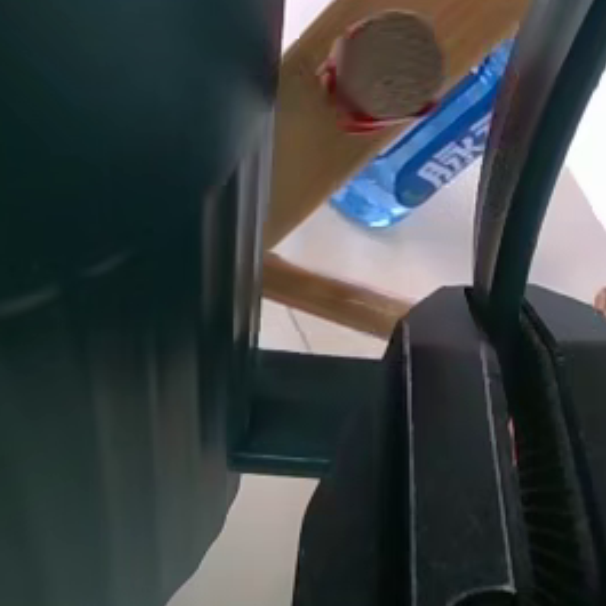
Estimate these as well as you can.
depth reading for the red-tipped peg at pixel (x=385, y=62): 14.5 cm
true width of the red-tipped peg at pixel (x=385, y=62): 1.9 cm
